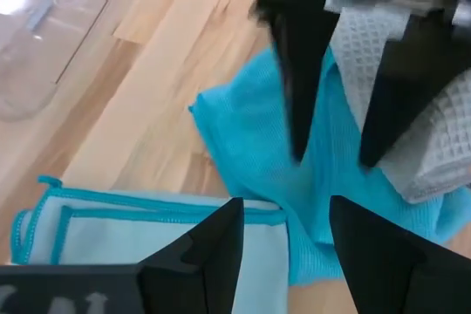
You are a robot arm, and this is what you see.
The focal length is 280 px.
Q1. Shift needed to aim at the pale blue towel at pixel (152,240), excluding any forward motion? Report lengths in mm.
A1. Left: 86mm; down: 66mm.

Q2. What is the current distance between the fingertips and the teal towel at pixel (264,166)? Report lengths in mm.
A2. About 107mm.

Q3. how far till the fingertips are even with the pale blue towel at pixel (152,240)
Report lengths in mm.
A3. About 71mm.

